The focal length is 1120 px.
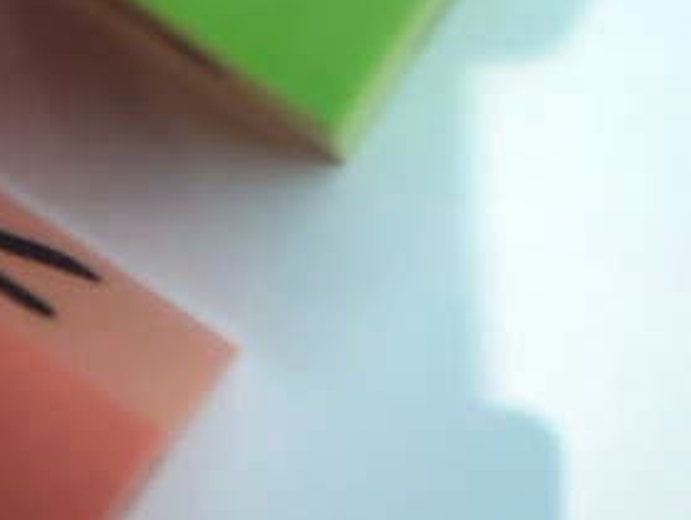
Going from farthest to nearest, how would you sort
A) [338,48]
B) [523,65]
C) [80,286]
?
[523,65] → [80,286] → [338,48]

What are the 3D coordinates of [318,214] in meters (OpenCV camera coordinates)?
(-0.003, -0.005, 0.134)

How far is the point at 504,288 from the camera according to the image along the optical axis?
13.5 centimetres

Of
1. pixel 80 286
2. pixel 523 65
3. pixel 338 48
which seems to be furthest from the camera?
pixel 523 65

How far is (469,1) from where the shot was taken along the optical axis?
13.2 centimetres

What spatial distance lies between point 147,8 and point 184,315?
5.5 centimetres

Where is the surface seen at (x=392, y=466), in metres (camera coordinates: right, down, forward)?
(0.006, 0.025, 0.136)

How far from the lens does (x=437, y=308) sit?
13.5 centimetres

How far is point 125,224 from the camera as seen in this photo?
0.440 feet

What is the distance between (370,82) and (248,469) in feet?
0.218

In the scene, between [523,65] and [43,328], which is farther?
[523,65]

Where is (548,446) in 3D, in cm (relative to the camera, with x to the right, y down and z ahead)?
(2.5, 2.3, 13.6)

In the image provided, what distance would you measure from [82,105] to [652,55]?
0.220 ft

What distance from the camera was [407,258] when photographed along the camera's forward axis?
134 millimetres

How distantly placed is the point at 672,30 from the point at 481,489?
2.30 inches

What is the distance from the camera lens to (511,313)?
135 mm

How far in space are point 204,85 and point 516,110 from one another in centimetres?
3.7

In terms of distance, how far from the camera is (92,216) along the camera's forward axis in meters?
0.134

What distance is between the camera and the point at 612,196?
134 mm

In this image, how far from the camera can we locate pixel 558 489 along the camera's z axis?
0.136 meters

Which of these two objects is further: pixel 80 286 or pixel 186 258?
pixel 186 258

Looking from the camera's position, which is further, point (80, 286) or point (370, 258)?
point (370, 258)
